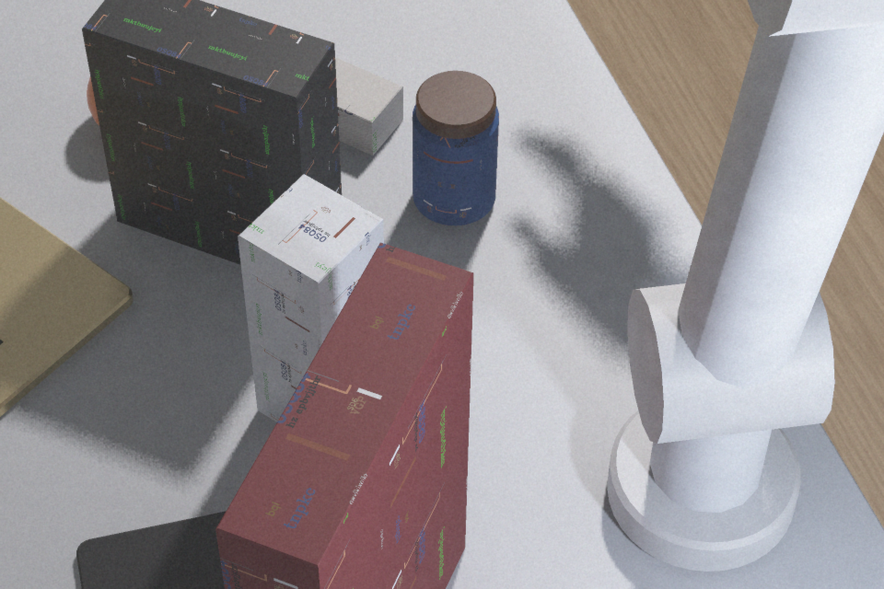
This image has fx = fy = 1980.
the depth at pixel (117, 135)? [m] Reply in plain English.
Somewhere near 1.46 meters.
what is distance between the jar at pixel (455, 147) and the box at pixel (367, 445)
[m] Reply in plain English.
Just about 0.46 meters.
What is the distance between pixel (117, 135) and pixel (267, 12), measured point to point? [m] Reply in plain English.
0.28 meters or so.
